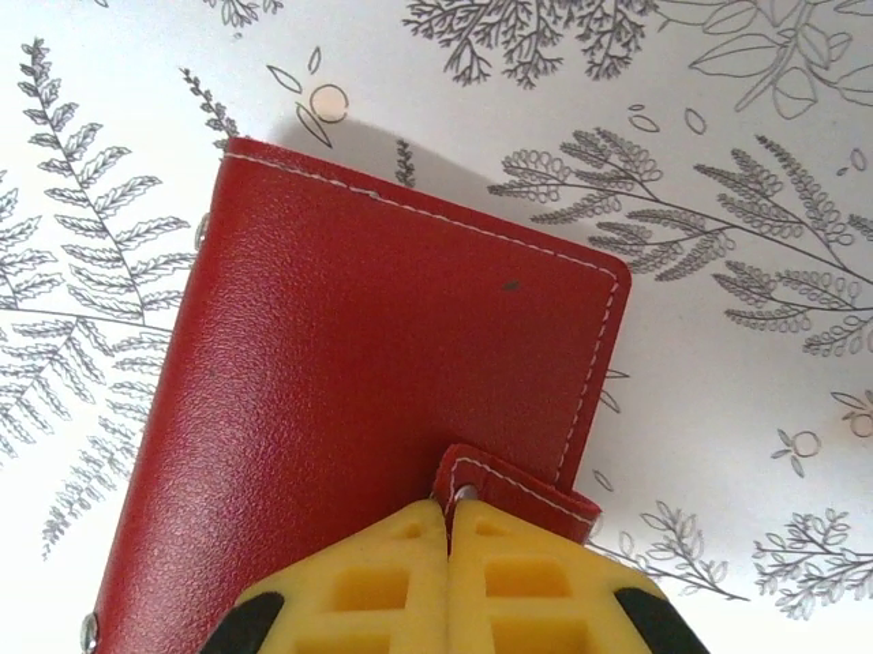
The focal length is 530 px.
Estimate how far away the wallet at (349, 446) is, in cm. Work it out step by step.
True size ≈ 8.2 cm
Edge pixels: (157, 391), (594, 517)
Size in the image = √((594 − 157)² + (517 − 391)²) = 455 px
Distance = focal length × true size ÷ size in the image = 530 × 8.2 ÷ 455 = 9.6 cm
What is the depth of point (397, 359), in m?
0.094
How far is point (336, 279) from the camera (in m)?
0.093
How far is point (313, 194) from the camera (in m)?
0.092
